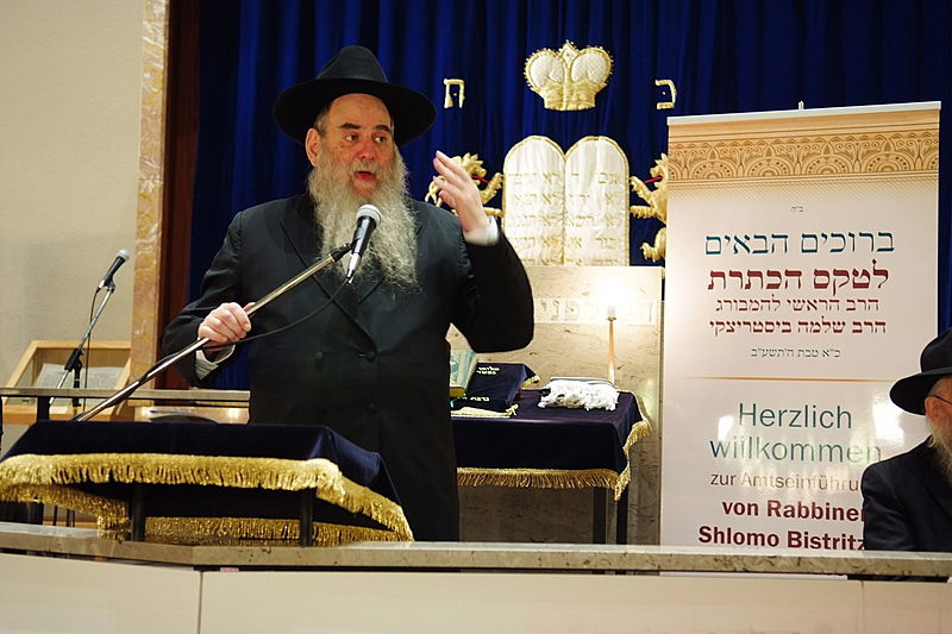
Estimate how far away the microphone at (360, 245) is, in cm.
263.0
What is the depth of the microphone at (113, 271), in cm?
525.0
